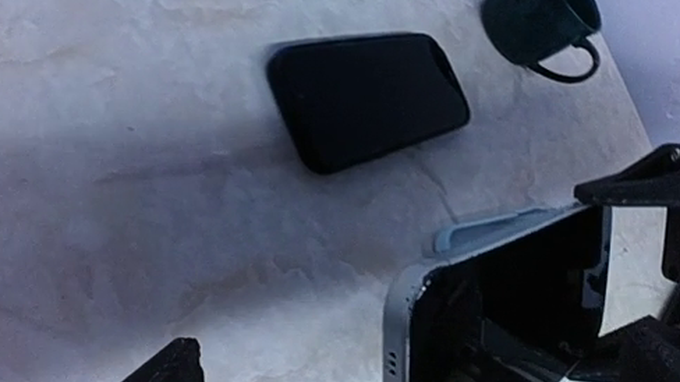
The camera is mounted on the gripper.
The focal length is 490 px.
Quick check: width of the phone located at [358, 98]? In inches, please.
3.0
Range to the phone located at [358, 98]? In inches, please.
11.6
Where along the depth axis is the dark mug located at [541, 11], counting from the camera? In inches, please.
16.2
